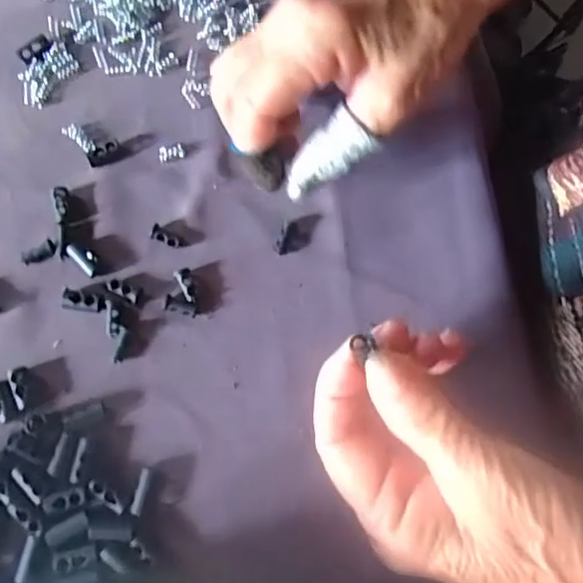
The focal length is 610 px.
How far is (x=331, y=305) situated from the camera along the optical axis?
29.3 cm

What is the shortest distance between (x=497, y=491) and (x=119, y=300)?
174 millimetres

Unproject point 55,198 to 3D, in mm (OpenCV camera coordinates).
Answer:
(-115, -45, 288)

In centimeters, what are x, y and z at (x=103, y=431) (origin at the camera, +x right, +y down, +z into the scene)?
(-8.4, 6.1, 27.4)

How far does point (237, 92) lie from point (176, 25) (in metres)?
0.10

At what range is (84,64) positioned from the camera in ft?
1.02

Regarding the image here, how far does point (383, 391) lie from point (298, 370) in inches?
2.65

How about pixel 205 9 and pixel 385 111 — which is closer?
pixel 385 111

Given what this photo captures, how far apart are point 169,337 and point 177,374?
0.02m

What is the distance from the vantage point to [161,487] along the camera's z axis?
269 mm

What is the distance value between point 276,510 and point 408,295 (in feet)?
0.37

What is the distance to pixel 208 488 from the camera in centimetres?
27.3

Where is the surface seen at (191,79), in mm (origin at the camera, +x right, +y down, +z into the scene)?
(-53, -112, 312)

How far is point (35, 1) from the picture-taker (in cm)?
31.6

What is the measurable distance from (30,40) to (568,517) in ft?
1.05

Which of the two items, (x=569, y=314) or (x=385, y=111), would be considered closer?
(x=385, y=111)

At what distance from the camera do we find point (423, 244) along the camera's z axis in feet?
0.99

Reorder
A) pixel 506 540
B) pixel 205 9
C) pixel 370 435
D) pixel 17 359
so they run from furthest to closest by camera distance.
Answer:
1. pixel 205 9
2. pixel 17 359
3. pixel 370 435
4. pixel 506 540

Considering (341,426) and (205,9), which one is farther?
(205,9)

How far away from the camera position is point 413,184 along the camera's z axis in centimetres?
30.3

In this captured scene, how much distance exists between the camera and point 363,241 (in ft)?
0.98

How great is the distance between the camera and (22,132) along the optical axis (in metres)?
0.30

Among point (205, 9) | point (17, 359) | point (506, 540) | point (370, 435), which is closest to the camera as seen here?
point (506, 540)
